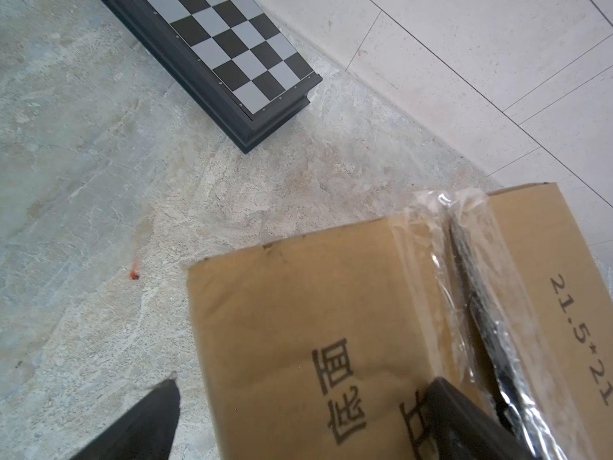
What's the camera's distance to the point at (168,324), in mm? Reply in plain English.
From the lens, the point at (168,324) is about 210 millimetres away.
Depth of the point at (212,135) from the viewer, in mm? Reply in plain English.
The point at (212,135) appears at a camera distance of 280 millimetres.
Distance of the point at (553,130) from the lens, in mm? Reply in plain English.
The estimated depth of the point at (553,130) from the camera is 415 millimetres.
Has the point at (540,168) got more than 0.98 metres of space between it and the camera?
nope
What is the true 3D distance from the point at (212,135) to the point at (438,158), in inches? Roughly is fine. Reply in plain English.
The vector from the point at (212,135) to the point at (438,158) has a length of 14 inches.
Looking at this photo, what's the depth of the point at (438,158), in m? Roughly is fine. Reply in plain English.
Measured from the camera, the point at (438,158) is 0.43 metres away.
